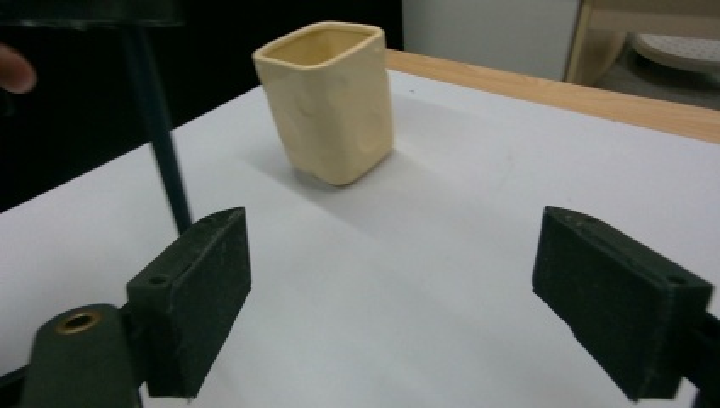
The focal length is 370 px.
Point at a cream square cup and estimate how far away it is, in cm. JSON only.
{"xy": [321, 70], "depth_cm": 24.3}
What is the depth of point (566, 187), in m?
0.28
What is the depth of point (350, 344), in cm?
21.1
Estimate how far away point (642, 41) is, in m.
1.45
